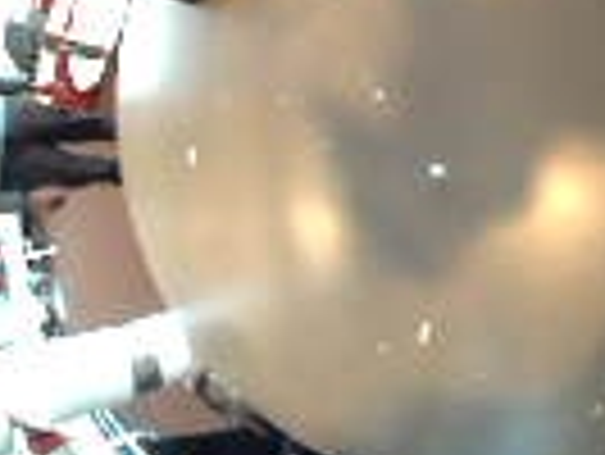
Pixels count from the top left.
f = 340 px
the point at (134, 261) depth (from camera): 222.7 centimeters
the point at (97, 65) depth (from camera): 133.7 centimeters
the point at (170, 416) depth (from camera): 232.5 centimeters
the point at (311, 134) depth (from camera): 27.4 centimeters
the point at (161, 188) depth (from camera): 44.4 centimeters
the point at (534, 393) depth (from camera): 19.8 centimeters
